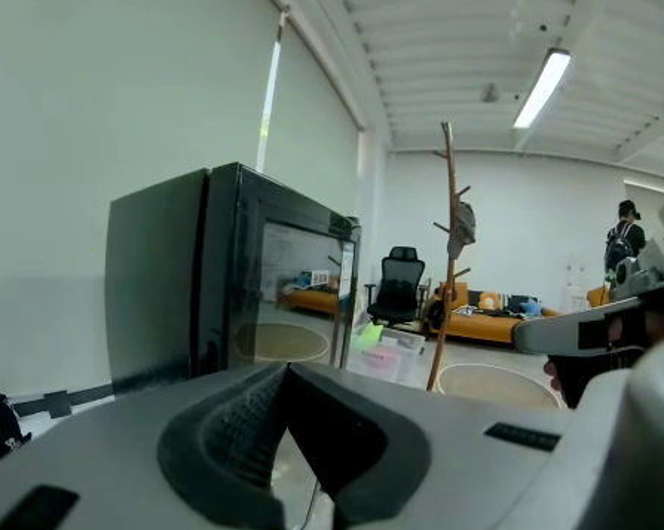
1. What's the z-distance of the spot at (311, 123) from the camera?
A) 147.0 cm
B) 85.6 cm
A
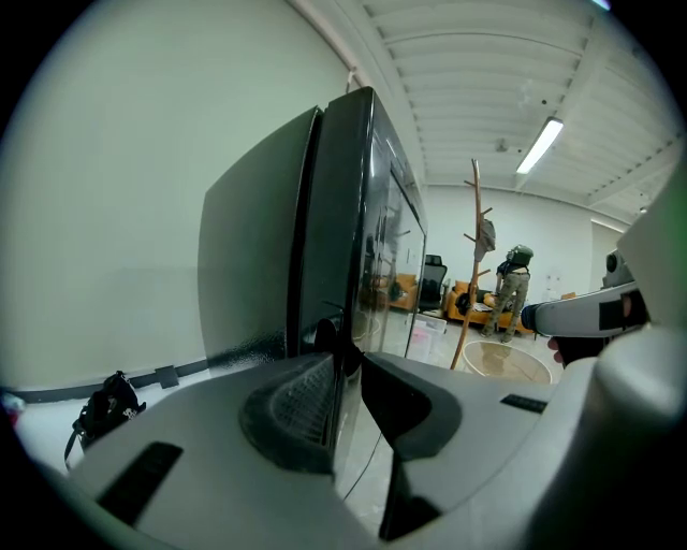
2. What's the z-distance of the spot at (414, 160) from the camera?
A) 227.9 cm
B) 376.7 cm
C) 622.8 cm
A
